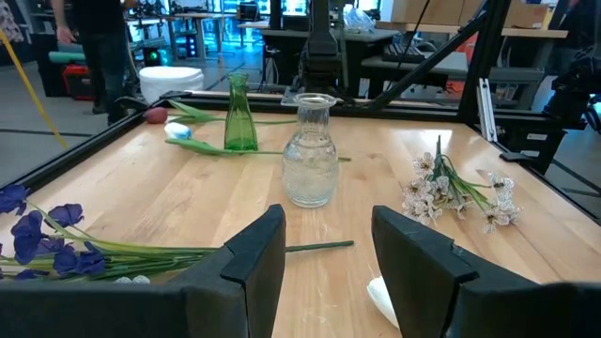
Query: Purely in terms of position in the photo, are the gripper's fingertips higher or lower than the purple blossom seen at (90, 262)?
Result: The gripper's fingertips are higher in the photo.
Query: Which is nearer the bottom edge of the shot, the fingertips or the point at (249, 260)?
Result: The point at (249, 260) is closer to the bottom edge than the fingertips.
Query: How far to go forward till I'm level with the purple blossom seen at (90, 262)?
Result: It's 10.3 centimeters.
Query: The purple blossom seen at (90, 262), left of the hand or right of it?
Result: It's left for the purple blossom seen at (90, 262).
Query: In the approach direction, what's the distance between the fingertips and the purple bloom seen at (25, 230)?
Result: Close to 9.0 centimeters.
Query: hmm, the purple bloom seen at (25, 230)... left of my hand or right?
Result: The purple bloom seen at (25, 230)? left.
